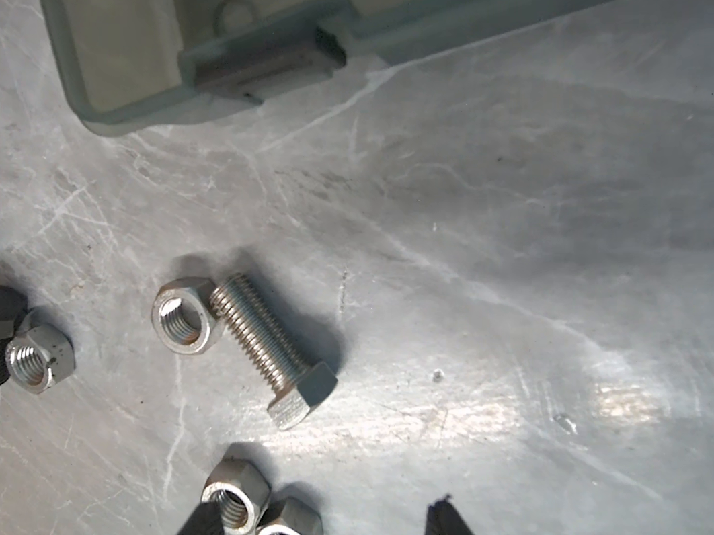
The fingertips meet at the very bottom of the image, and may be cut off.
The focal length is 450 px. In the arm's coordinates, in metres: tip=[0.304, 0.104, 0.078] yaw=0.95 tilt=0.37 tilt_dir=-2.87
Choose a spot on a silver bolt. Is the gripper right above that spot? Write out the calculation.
Silver bolt: at (271, 351)
Spot straight below the gripper: (385, 382)
Error right in the image ≈ -0.036 m
Error up in the image ≈ 0.012 m
Image right, in the arm's axes = (cos(yaw), sin(yaw)) = (cos(0.95), sin(0.95)) = (0.582, 0.813)
Image up, in the arm's axes = (-sin(yaw), cos(yaw)) = (-0.813, 0.582)
Move = error right * image right + error up * image up = -0.036 * (0.582, 0.813) + 0.012 * (-0.813, 0.582) = (-0.031, -0.022) m
Target = tip + move = (0.304, 0.104) + (-0.031, -0.022) = (0.273, 0.082) m
Length of the move = sqrt((-0.031)^2 + (-0.022)^2) = 0.038 m
Lined up (within 0.02 m)? 0.038 >= 0.02, so no
